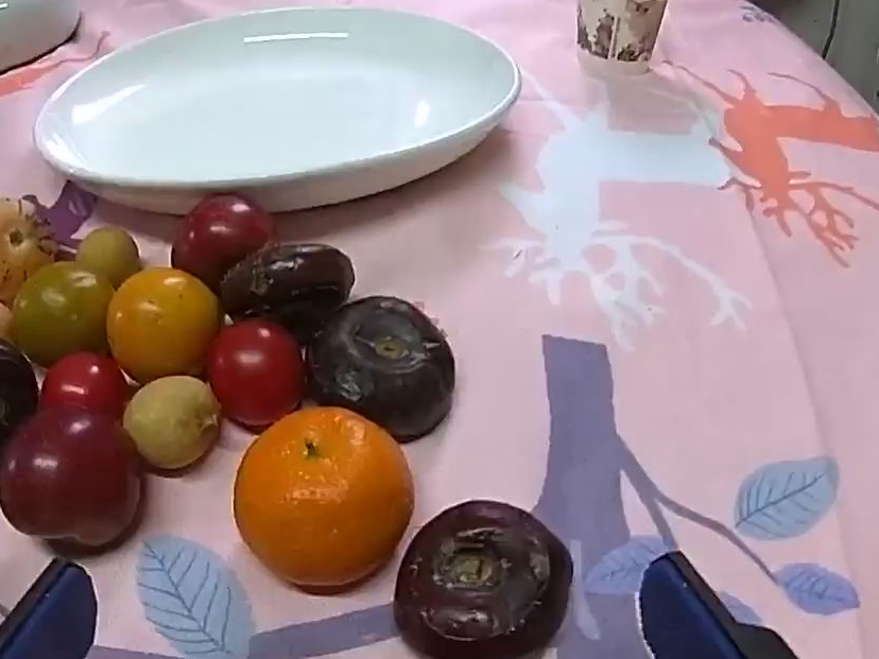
With the orange at column 324, row 489 as reference, camera depth of the white oval plate at column 282, row 106: farther.
Along the image's vertical axis, the white oval plate at column 282, row 106 is displaced from the orange at column 324, row 489 in this direction: up.
